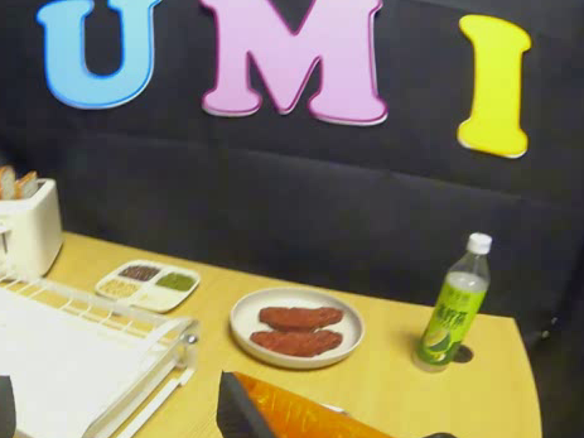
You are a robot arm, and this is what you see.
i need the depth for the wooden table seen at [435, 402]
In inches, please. 18.6
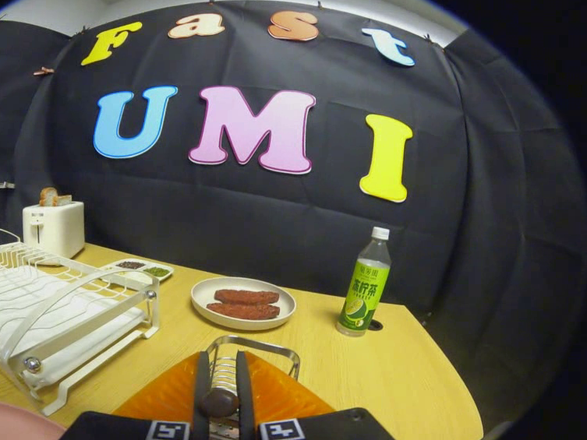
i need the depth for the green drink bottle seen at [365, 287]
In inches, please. 15.8
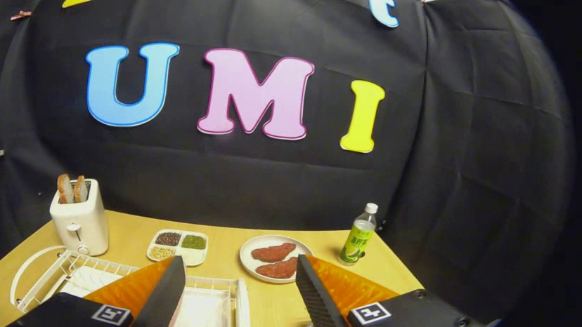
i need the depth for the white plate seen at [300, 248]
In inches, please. 24.3
